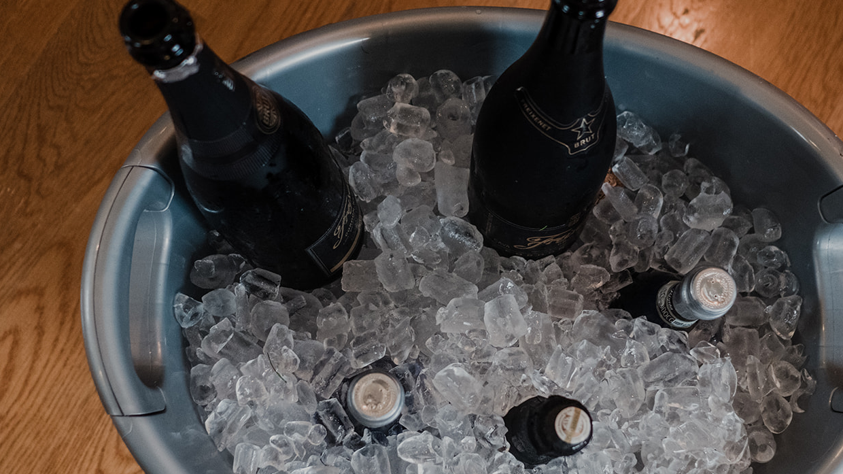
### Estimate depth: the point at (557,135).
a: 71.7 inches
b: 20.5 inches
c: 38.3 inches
b

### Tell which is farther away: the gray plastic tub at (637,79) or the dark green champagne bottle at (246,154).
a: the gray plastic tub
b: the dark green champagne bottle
a

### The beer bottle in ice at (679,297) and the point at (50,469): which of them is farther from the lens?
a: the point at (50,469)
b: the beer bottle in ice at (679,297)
a

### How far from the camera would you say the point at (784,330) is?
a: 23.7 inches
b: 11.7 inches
a

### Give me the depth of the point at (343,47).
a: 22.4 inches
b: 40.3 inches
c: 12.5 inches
a

